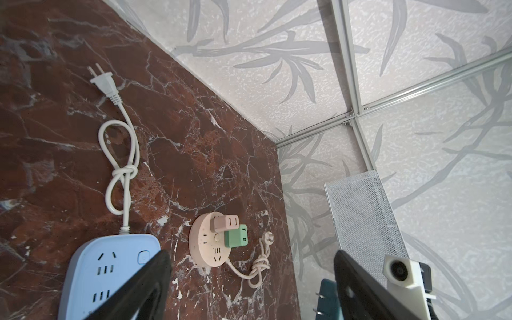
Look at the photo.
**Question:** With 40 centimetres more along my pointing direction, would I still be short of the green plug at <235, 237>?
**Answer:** Nope.

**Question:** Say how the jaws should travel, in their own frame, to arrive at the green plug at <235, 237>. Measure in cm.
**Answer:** 3.7 centimetres to the left / 22.0 centimetres down / 21.0 centimetres forward.

